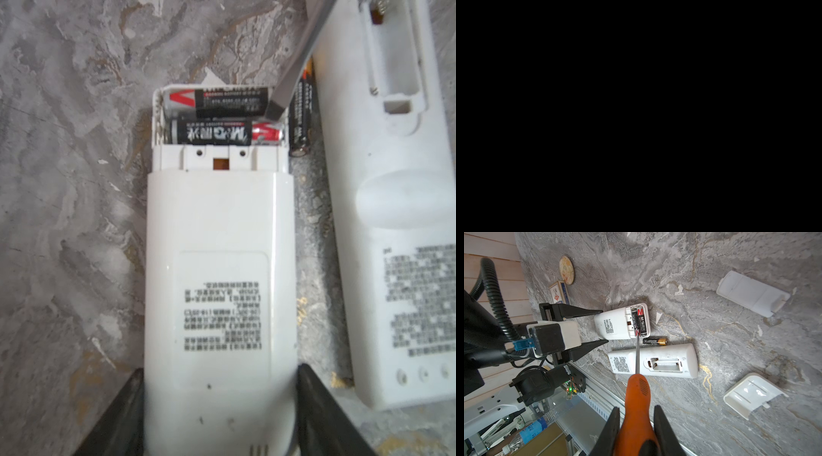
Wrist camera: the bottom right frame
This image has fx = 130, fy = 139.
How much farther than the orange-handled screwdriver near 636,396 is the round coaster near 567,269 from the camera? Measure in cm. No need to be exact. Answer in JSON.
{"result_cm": 21}
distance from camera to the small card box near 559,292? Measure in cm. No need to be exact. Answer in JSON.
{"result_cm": 32}
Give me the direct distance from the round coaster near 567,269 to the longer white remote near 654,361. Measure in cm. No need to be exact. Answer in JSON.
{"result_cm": 28}
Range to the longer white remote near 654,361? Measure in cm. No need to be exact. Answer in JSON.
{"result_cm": 22}
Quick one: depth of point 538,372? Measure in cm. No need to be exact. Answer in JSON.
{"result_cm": 38}
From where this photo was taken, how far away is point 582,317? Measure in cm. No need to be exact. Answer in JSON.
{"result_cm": 33}
